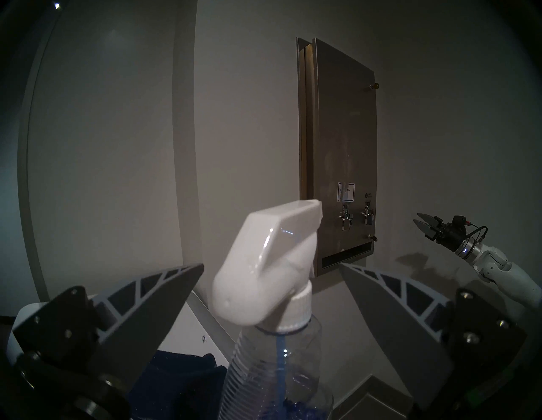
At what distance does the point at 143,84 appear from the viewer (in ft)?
1.73

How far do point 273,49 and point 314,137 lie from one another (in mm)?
255

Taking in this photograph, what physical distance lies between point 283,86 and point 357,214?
1.463ft

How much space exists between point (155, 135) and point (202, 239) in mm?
365

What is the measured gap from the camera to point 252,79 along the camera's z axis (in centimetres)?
46.2

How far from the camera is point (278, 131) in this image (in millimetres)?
519

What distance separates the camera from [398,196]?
904 mm

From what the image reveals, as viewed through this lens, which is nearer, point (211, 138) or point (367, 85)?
point (211, 138)

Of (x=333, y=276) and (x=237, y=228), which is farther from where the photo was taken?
(x=333, y=276)

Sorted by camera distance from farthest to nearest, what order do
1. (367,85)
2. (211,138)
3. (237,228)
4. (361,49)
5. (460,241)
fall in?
(361,49) > (367,85) > (460,241) > (237,228) > (211,138)

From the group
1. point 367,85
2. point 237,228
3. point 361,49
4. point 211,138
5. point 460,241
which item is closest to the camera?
point 211,138

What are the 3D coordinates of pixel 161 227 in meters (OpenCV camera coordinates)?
(-0.331, 0.050, 0.605)

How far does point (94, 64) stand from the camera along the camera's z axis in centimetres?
44.4

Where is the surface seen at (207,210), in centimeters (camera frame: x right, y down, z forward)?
(-13.5, -0.1, 43.9)

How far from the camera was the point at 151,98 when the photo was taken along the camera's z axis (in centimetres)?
54.6

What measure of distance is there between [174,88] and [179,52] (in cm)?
10.0

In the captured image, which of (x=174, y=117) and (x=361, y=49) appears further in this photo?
(x=361, y=49)

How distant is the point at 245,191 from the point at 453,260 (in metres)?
0.88

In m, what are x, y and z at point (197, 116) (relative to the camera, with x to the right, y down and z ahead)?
(-0.150, -0.195, 0.407)

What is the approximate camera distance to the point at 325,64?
519 mm

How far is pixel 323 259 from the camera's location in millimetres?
595

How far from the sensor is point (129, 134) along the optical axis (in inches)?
20.85

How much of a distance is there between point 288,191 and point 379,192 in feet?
1.63
